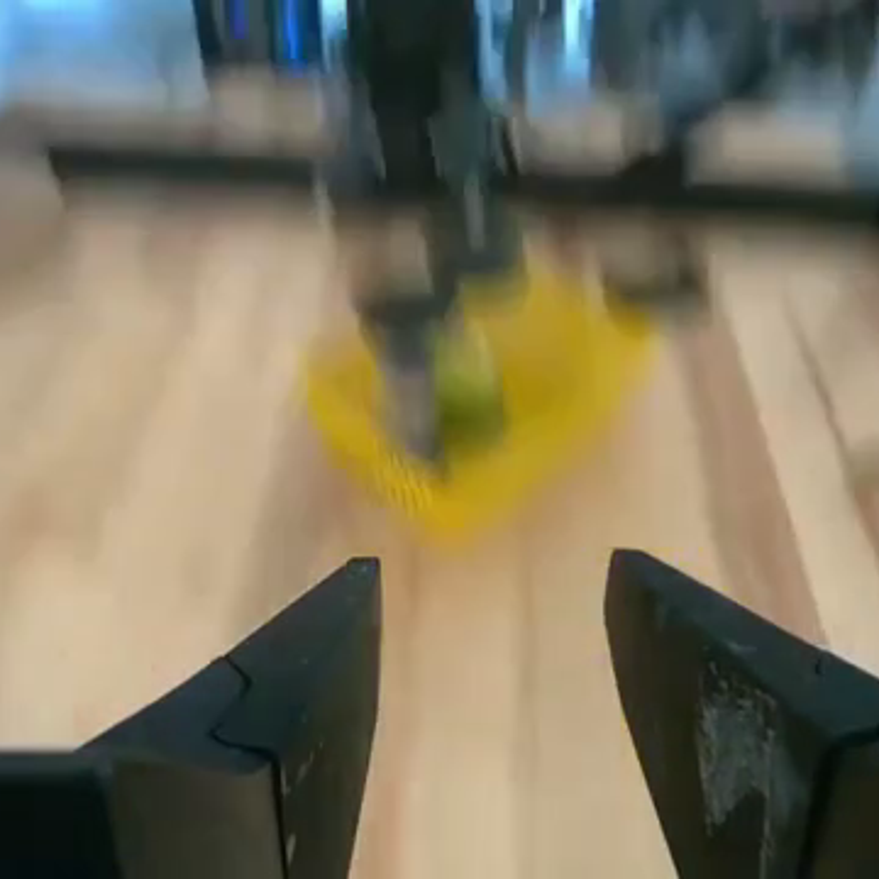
Check the distance from my fingertips to the yellow basket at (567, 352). Round it. Tell me briefly.
Close to 13in.
